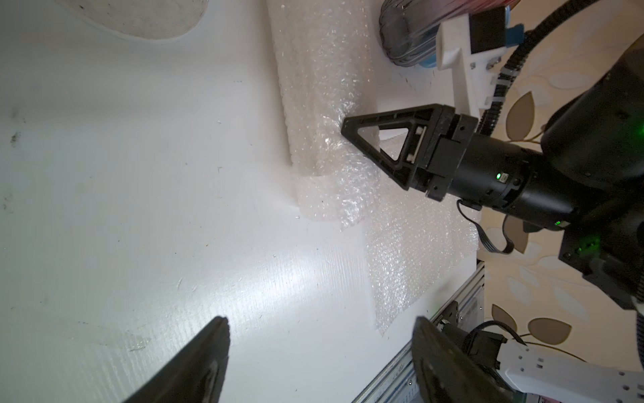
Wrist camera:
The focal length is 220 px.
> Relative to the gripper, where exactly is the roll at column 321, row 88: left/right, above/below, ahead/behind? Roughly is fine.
0 cm to the right, 8 cm up and 18 cm forward in the hand's frame.
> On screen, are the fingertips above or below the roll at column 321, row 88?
In the picture, the fingertips are below the roll at column 321, row 88.
